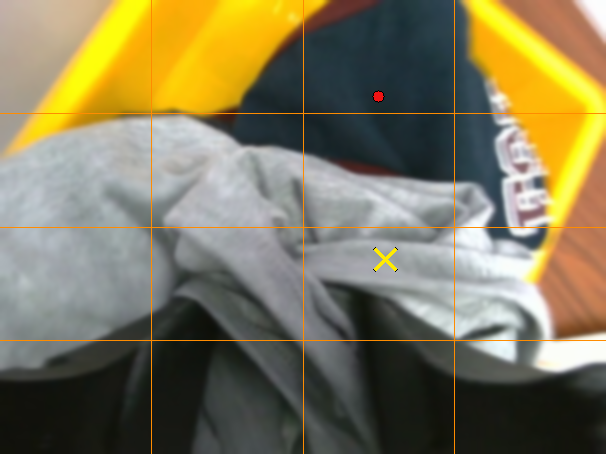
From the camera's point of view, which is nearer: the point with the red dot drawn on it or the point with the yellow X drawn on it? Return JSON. {"value": "point with the yellow X drawn on it"}
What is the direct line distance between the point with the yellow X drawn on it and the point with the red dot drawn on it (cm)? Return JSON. {"value_cm": 7.2}
